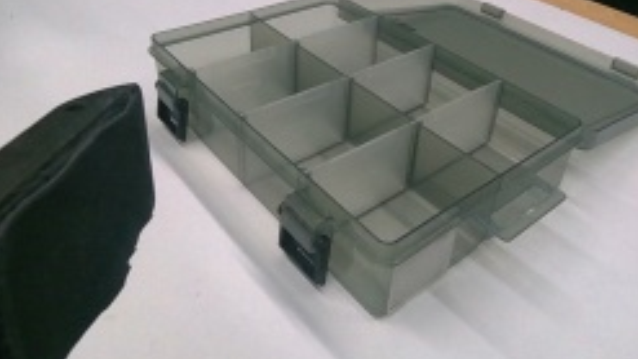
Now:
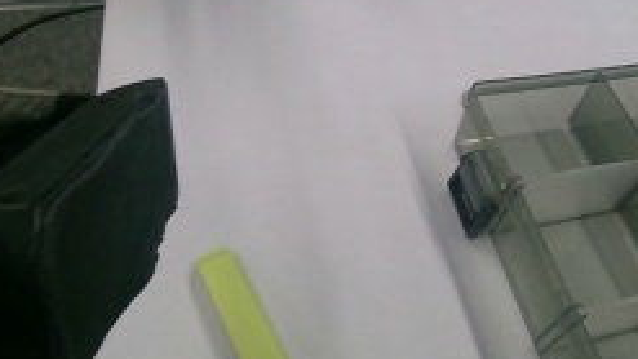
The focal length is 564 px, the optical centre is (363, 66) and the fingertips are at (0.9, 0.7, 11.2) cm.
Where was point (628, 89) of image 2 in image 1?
[285, 23]
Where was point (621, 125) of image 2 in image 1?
[289, 48]
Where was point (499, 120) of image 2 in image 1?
[189, 60]
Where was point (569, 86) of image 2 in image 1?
[235, 29]
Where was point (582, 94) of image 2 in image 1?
[248, 33]
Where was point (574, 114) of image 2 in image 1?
[251, 48]
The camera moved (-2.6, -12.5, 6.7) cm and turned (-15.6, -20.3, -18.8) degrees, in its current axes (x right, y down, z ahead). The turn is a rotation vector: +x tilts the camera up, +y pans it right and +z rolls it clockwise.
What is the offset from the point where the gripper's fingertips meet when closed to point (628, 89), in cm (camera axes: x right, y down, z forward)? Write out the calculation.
Same point in image 1: (285, 23)
Lens distortion: small
With the camera's turn undone = (285, 23) rotated by (15.6, 20.3, 18.8) degrees = (533, -131)
Disparity in y = -131 - 89 = -220 px
Pixels from centre = -131 - 66 = -197 px
Depth = (focal length * move down - pixels from centre * move ahead) / disparity = (564 * (-12.5) - (-197) * 6.7) / (-220) = (-7050 - (-1319.9)) / (-220) = -5730.1 / (-220) = 26.0 cm
Right of the camera = (x - centre x) * depth / focal length = (628 - 363) * 26.0 / 564 = 12.2 cm
Down from the camera = (y - centre y) * depth / focal length = (89 - 66) * 26.0 / 564 = 1.1 cm
Offset = (right, down, depth) - fingertips = (12.2, 1.1, 26.0) - (0.9, 0.7, 11.2) = (11.3, 0.4, 14.8) cm
Between the fingers? no
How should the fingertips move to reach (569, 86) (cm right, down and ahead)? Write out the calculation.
Same point in image 1: (235, 29)
Lens distortion: small
With the camera's turn undone = (235, 29) rotated by (15.6, 20.3, 18.8) degrees = (480, -138)
Disparity in y = -138 - 86 = -224 px
Pixels from centre = -138 - 66 = -204 px
Depth = (focal length * move down - pixels from centre * move ahead) / disparity = (564 * (-12.5) - (-204) * 6.7) / (-224) = (-7050 - (-1366.8)) / (-224) = -5683.2 / (-224) = 25.4 cm
Right of the camera = (x - centre x) * depth / focal length = (569 - 363) * 25.4 / 564 = 9.3 cm
Down from the camera = (y - centre y) * depth / focal length = (86 - 66) * 25.4 / 564 = 0.9 cm
Offset = (right, down, depth) - fingertips = (9.3, 0.9, 25.4) - (0.9, 0.7, 11.2) = (8.4, 0.2, 14.2) cm
Between the fingers? no
